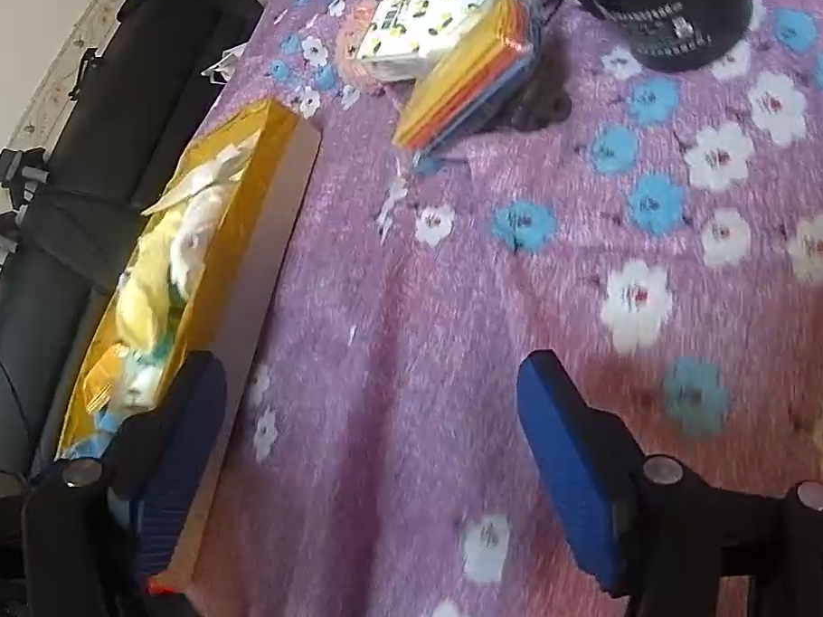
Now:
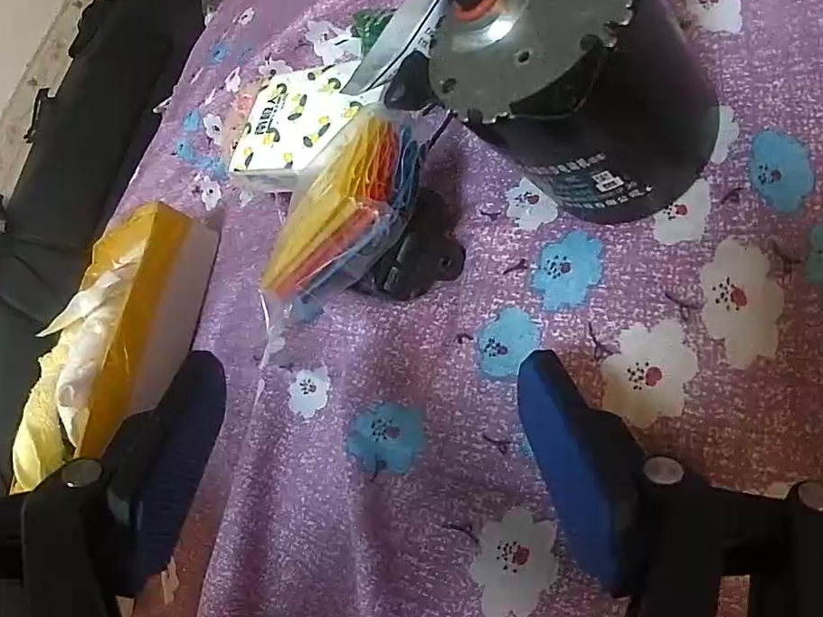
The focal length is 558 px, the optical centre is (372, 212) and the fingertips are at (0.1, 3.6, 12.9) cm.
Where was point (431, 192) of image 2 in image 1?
[547, 56]
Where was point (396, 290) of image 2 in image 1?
[520, 124]
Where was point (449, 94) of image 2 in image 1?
out of view
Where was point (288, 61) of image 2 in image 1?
out of view
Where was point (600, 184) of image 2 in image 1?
[677, 29]
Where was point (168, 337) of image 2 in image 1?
[275, 215]
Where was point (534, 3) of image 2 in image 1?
out of view
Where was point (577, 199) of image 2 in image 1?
[661, 46]
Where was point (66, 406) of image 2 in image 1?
[184, 258]
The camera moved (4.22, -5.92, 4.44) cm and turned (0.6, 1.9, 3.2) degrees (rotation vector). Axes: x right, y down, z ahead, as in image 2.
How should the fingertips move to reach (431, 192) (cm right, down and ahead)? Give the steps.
Same point in image 1: (547, 56)
Lens distortion: too large to triangulate
Depth by eye ≈ 17.5 cm
Right of the camera = (x - centre x) * depth / focal length = (431 - 372) * 17.5 / 558 = 1.9 cm
Down from the camera = (y - centre y) * depth / focal length = (192 - 212) * 17.5 / 558 = -0.6 cm
Offset = (right, down, depth) - fingertips = (1.9, -0.6, 17.5) - (0.1, 3.6, 12.9) = (1.8, -4.2, 4.6) cm
Between the fingers? no
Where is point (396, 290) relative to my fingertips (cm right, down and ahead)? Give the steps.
Same point in image 1: (520, 124)
Lens distortion: small
Without the rotation = (520, 124) rotated by (-0.6, -1.9, -3.2) degrees = (495, 123)
Disparity in y = 123 - 290 = -167 px
Pixels from centre = 123 - 212 = -89 px
Depth = (focal length * move down - pixels from centre * move ahead) / disparity = (558 * (-5.92) - (-89) * 4.44) / (-167) = (-3303.36 - (-395.16)) / (-167) = -2908.2 / (-167) = 17.4 cm
Right of the camera = (x - centre x) * depth / focal length = (396 - 372) * 17.4 / 558 = 0.7 cm
Down from the camera = (y - centre y) * depth / focal length = (290 - 212) * 17.4 / 558 = 2.4 cm
Offset = (right, down, depth) - fingertips = (0.7, 2.4, 17.4) - (0.1, 3.6, 12.9) = (0.6, -1.2, 4.5) cm
Between the fingers? no
